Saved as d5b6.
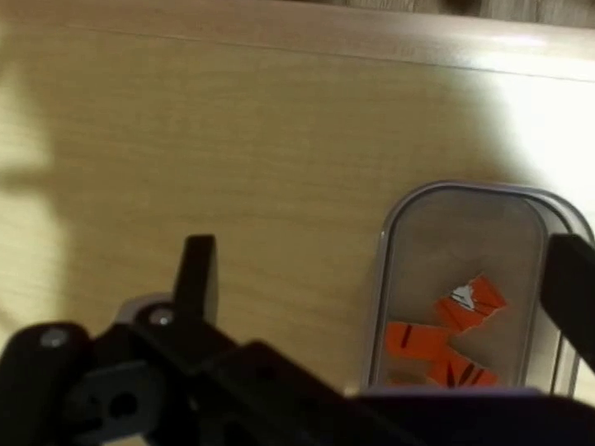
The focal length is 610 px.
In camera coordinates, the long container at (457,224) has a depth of 11.5in.
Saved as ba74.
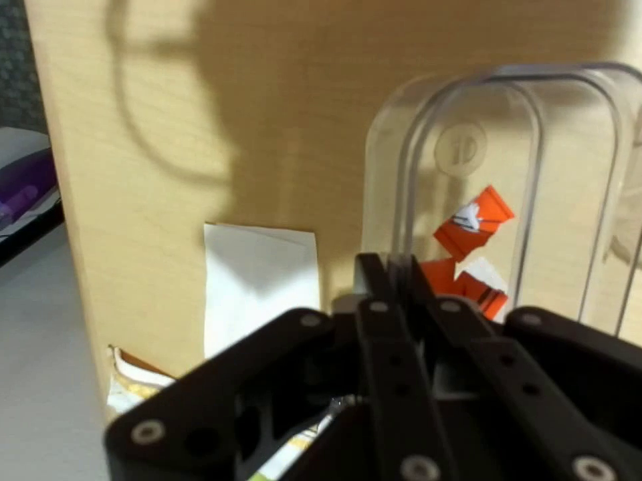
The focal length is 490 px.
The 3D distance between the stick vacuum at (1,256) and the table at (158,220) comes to 35.6in.
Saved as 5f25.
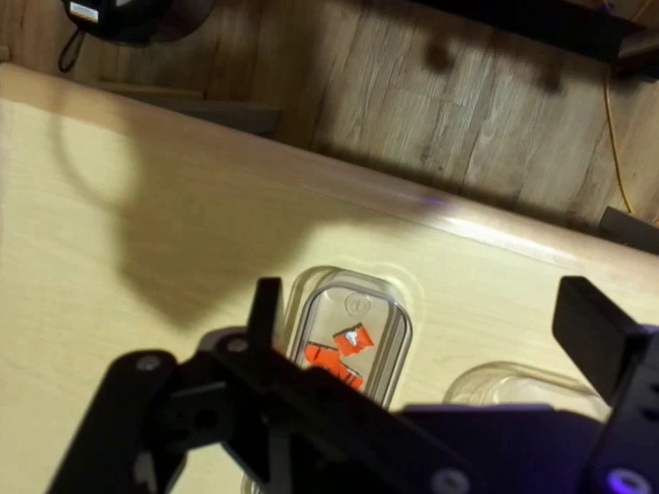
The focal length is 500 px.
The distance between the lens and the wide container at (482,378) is 16.4in.
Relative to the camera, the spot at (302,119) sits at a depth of 44.8in.
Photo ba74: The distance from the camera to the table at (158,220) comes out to 16.7in.
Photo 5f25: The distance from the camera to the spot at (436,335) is 16.2in.
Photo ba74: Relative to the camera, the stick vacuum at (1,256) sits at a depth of 43.4in.
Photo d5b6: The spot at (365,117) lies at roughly 11.4in from the camera.
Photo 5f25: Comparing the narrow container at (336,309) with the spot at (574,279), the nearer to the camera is the spot at (574,279).
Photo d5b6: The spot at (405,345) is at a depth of 11.7in.
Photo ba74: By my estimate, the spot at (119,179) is 16.3in from the camera.
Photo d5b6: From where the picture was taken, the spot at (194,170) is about 12.1in away.
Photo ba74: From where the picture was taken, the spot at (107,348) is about 20.6in away.
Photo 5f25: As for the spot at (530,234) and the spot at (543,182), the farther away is the spot at (543,182).
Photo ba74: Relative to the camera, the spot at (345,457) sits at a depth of 3.2in.
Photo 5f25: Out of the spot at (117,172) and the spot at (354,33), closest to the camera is the spot at (117,172).
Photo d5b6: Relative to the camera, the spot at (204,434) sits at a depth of 3.9in.
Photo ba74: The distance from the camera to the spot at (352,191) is 14.1in.
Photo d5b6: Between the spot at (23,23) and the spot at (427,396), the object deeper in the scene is the spot at (23,23).
